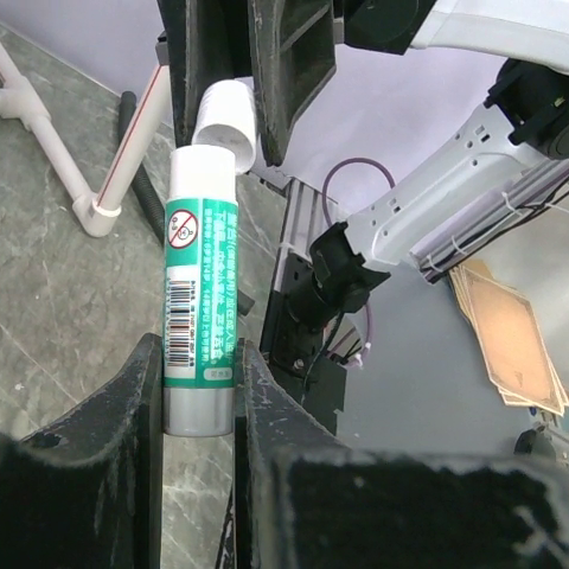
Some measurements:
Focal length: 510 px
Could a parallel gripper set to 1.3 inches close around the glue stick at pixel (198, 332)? Yes.
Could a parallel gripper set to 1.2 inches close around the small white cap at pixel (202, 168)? Yes.
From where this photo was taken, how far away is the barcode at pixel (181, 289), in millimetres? Roughly 127 millimetres.
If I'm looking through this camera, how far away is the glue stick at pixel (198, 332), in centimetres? Close to 12.5 centimetres.
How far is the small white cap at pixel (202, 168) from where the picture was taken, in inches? Somewhere near 5.1 inches.
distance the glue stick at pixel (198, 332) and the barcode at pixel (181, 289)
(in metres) Straight line: 0.011 metres.
